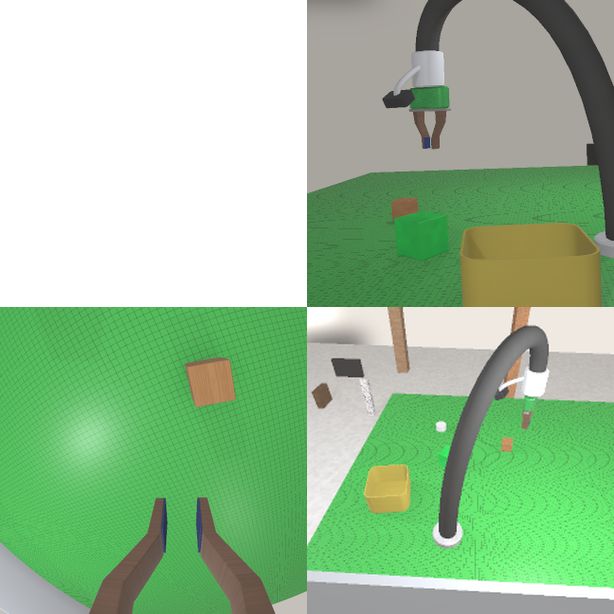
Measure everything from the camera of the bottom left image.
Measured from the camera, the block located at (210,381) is 7.7 inches away.
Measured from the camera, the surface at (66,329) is 8.3 inches away.
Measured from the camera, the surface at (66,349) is 8.9 inches away.
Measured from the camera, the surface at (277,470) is 11.6 inches away.
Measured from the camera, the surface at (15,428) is 11.2 inches away.
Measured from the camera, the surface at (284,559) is 16.9 inches away.
